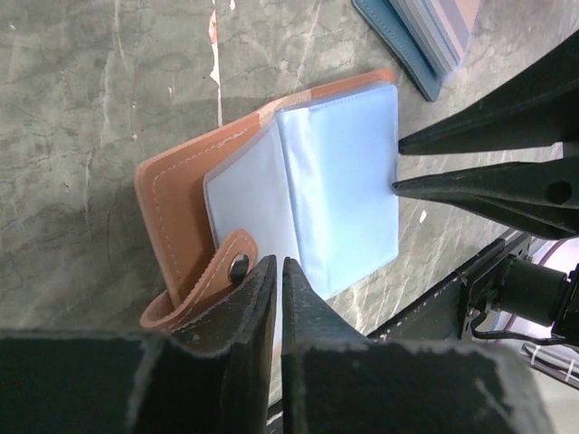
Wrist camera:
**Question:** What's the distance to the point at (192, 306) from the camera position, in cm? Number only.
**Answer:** 11.2

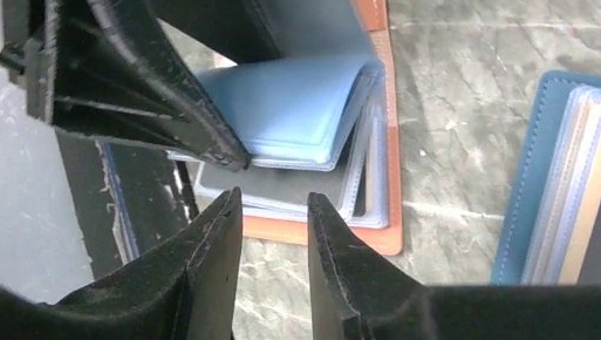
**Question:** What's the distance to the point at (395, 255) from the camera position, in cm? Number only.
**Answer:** 23.7

